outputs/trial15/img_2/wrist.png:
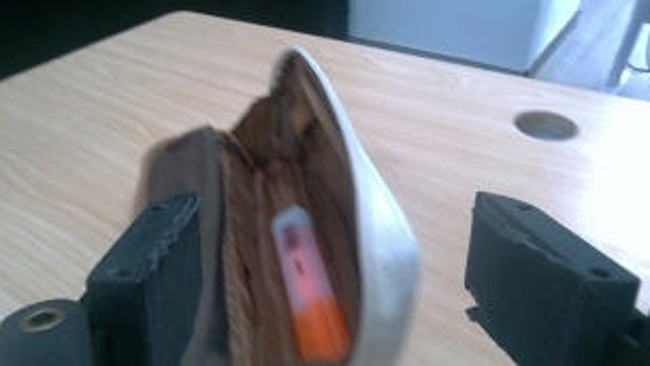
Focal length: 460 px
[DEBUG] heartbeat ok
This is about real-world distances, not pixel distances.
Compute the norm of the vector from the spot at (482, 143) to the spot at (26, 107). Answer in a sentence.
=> As the crow flies, the spot at (482, 143) to the spot at (26, 107) is 45.2 centimetres.
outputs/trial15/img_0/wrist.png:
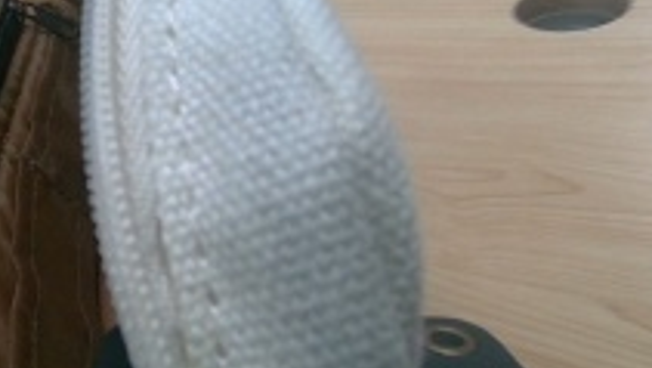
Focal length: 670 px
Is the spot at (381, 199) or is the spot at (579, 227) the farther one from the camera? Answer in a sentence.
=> Between the spot at (381, 199) and the spot at (579, 227), the object deeper in the scene is the spot at (579, 227).
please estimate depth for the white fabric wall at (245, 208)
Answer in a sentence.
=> The distance between the camera and the white fabric wall at (245, 208) comes out to 6.3 centimetres.
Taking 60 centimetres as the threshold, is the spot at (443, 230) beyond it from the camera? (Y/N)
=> N
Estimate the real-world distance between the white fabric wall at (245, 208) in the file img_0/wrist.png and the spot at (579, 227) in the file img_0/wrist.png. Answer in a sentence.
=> The vector from the white fabric wall at (245, 208) in the file img_0/wrist.png to the spot at (579, 227) in the file img_0/wrist.png has a length of 19.2 centimetres.
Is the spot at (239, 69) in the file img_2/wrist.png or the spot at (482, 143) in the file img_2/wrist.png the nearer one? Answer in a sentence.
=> Of the spot at (482, 143) in the file img_2/wrist.png and the spot at (239, 69) in the file img_2/wrist.png, the one nearer the lens is the spot at (482, 143) in the file img_2/wrist.png.
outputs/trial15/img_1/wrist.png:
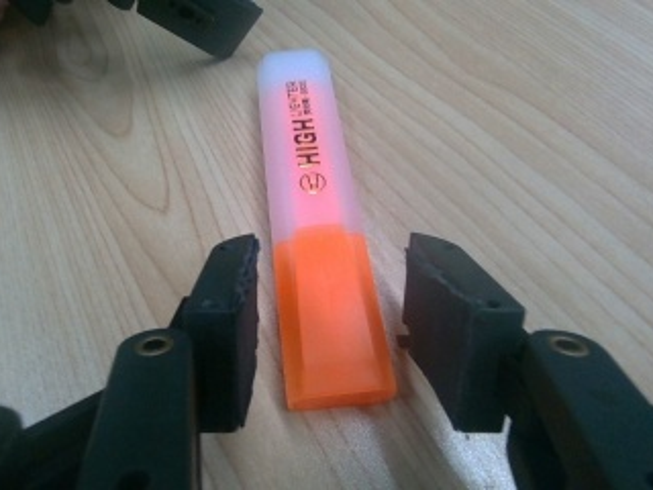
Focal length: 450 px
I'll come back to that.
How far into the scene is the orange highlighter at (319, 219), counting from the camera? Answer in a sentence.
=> The orange highlighter at (319, 219) has a depth from the camera of 11.7 centimetres.
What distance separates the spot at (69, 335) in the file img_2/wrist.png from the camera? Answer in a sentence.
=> The camera depth at the spot at (69, 335) in the file img_2/wrist.png is 5.8 centimetres.
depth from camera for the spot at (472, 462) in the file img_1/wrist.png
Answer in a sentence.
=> The spot at (472, 462) in the file img_1/wrist.png lies at roughly 9.7 centimetres from the camera.
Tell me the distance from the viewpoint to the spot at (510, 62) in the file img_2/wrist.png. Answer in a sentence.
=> By my estimate, the spot at (510, 62) in the file img_2/wrist.png is 174.4 centimetres from the camera.
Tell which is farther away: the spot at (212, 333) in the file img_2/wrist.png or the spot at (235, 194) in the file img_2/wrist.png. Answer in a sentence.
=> Comparing how far the spot at (212, 333) in the file img_2/wrist.png and the spot at (235, 194) in the file img_2/wrist.png are from the camera, the farther is the spot at (235, 194) in the file img_2/wrist.png.
